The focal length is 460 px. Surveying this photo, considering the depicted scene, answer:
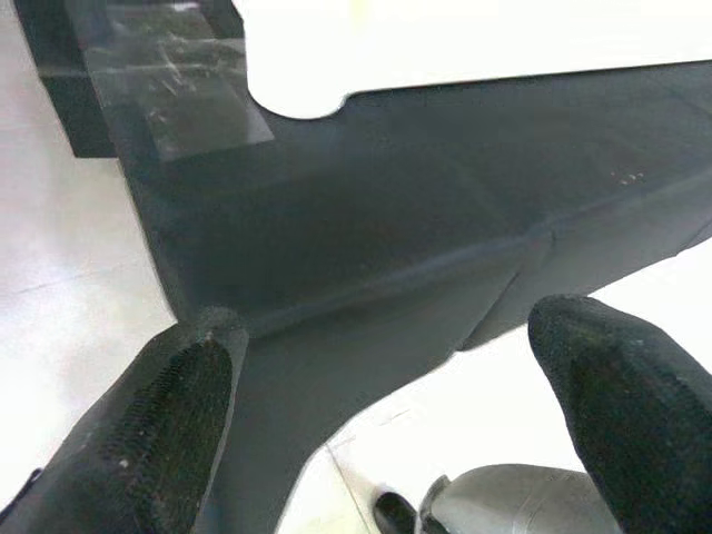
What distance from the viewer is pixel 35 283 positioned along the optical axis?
895 mm

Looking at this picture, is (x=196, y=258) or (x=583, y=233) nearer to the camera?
(x=196, y=258)

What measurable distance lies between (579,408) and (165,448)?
0.069 metres

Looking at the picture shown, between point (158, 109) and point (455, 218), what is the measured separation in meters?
0.177

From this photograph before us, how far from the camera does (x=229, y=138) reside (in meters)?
0.248

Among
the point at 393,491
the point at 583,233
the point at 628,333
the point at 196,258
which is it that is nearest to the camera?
the point at 628,333

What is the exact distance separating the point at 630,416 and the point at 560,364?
1.9 cm

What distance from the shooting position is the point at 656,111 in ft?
1.163

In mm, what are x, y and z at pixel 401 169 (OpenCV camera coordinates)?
(23, -54, 256)

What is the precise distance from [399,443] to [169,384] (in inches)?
32.92

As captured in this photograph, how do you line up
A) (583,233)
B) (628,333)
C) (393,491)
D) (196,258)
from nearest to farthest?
(628,333), (196,258), (583,233), (393,491)

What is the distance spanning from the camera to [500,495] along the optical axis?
14.52 inches

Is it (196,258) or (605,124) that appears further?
(605,124)

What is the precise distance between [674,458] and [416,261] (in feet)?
0.532

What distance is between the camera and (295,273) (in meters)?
0.202

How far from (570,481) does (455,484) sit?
129 millimetres

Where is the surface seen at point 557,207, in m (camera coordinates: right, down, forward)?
(0.115, -0.034, 0.264)

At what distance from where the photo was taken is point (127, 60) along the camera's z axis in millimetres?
278

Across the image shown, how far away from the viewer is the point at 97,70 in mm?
268

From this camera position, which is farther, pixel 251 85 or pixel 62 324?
pixel 62 324

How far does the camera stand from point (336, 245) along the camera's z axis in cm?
21.6

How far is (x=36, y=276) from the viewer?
904 millimetres

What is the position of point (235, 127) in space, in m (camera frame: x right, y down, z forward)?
(-0.070, -0.078, 0.254)
